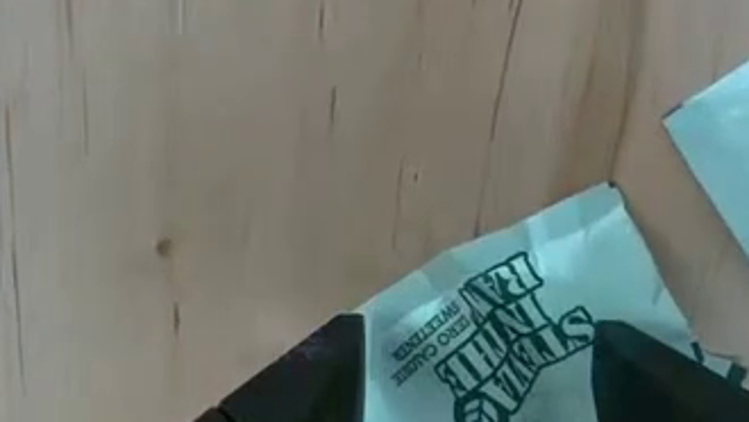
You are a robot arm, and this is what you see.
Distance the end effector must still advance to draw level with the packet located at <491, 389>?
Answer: About 0.009 m.
